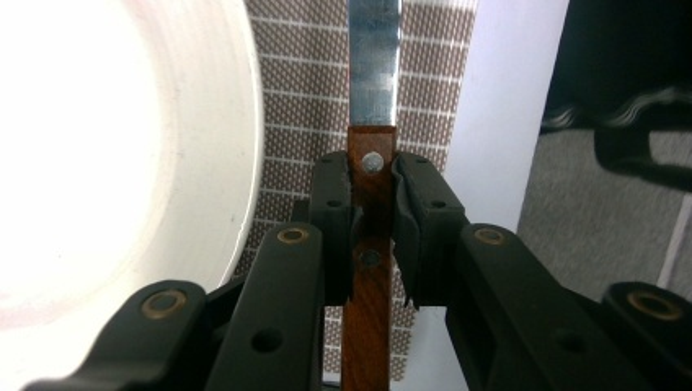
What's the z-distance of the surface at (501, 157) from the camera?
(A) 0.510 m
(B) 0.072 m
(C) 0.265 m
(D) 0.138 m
(D) 0.138 m
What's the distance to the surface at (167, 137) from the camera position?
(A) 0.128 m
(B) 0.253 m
(A) 0.128 m
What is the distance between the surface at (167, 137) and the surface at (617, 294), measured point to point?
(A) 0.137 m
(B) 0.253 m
(A) 0.137 m
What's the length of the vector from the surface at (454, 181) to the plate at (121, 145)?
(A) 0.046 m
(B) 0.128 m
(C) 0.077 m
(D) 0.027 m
(B) 0.128 m
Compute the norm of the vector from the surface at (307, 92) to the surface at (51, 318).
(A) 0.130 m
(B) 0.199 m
(A) 0.130 m
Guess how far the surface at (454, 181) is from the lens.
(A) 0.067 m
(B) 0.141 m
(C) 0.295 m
(B) 0.141 m
